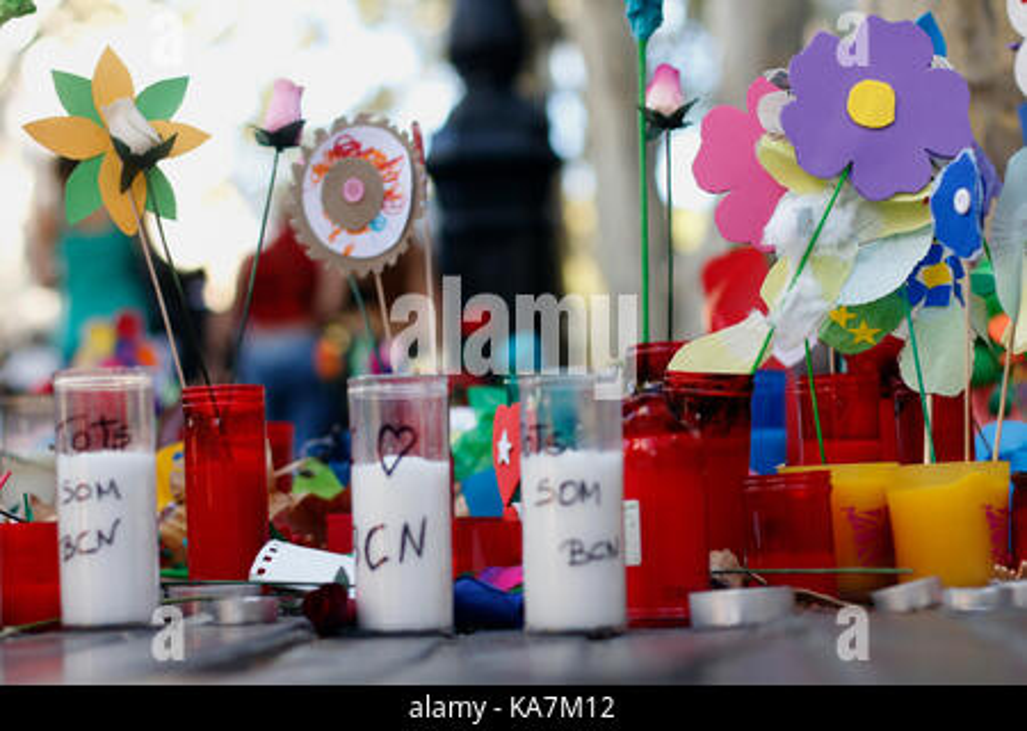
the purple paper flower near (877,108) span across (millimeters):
125
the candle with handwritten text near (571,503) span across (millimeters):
63
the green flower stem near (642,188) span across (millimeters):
5
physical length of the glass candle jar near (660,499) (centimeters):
19
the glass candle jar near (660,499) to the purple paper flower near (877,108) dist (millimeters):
340
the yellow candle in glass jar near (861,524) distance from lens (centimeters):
165
